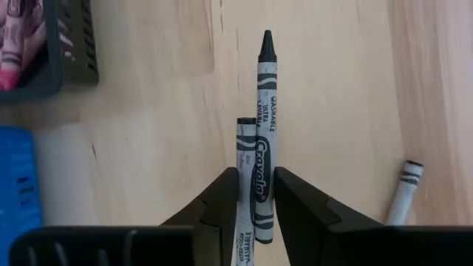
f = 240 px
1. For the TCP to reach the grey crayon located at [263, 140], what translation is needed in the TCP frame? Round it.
0cm right, 2cm up and 1cm back, gripper frame.
